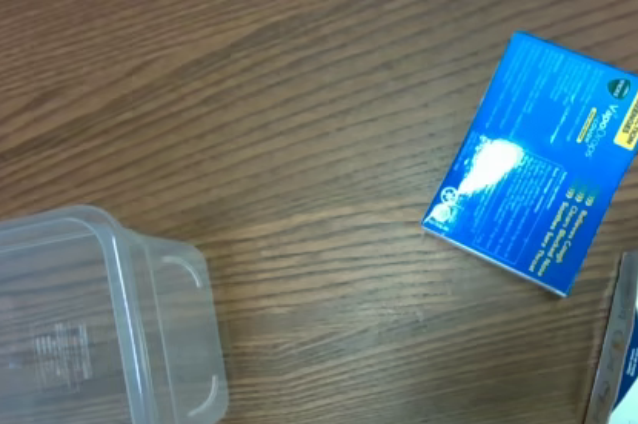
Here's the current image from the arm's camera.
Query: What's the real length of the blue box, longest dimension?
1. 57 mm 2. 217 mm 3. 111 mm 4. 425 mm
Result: 3
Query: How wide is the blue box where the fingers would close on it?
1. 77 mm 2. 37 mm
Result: 1
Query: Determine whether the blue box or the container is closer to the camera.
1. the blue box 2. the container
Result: 1
